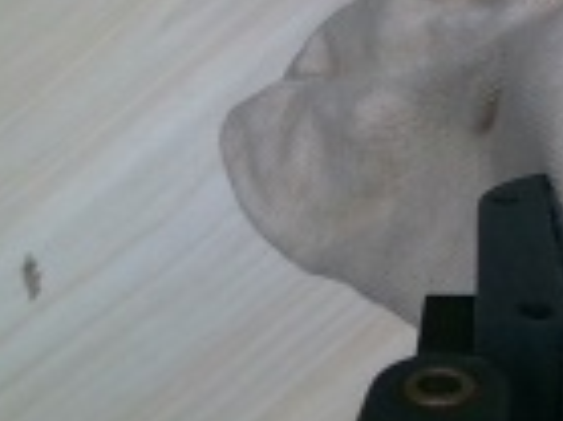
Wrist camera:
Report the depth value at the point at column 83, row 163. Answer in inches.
That's 13.6 inches.

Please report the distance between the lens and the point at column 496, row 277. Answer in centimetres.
It's about 8.5 centimetres away.

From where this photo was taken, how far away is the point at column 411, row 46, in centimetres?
16.1 centimetres.

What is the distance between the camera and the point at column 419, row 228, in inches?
I'd estimate 6.0 inches.

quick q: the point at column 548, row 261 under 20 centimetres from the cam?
yes

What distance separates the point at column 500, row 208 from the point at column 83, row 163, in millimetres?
I get 262 millimetres.

